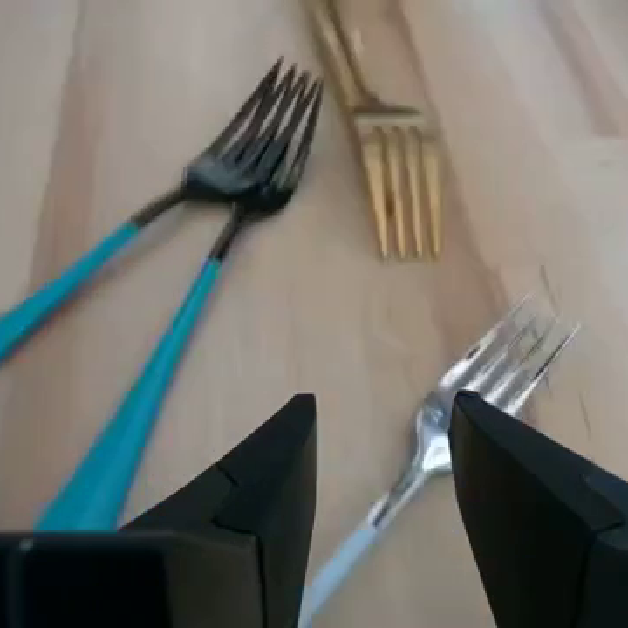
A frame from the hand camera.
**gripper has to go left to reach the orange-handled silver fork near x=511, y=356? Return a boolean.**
False

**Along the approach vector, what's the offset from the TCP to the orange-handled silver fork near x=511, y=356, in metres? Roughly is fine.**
~0.06 metres

